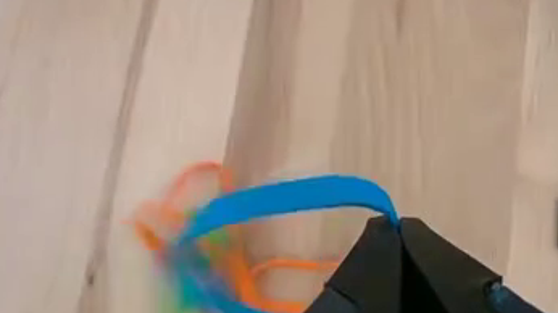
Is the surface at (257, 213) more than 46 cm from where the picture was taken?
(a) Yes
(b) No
b
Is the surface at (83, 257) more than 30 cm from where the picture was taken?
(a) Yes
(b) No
b
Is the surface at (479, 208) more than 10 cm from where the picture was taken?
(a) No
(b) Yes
b
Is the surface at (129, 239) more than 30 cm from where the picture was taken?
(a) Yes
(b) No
b
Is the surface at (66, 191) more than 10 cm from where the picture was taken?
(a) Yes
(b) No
a
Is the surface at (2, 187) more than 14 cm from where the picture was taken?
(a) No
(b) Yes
b
